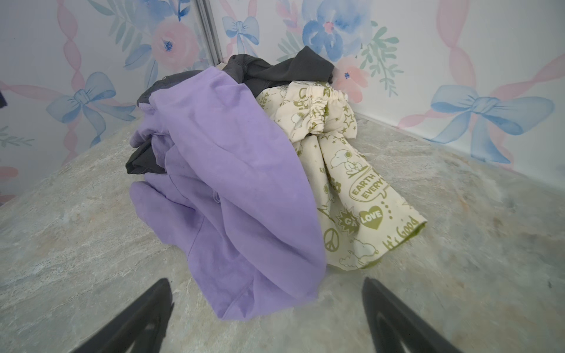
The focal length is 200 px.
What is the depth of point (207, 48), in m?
0.652
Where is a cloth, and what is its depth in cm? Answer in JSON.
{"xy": [367, 219], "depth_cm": 25.0}
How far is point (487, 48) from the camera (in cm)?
29.3
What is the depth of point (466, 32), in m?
0.297
